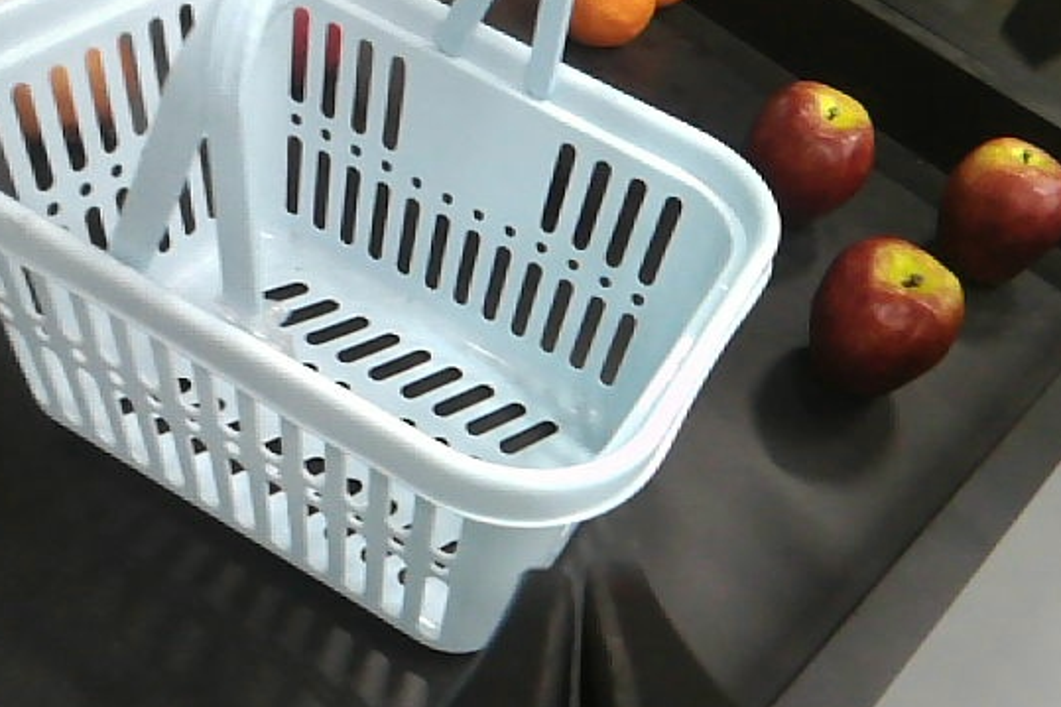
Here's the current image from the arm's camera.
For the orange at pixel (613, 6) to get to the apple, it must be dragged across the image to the right.
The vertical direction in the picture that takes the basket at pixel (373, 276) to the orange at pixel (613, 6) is up.
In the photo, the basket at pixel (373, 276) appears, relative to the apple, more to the left.
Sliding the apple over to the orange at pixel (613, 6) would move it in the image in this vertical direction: up.
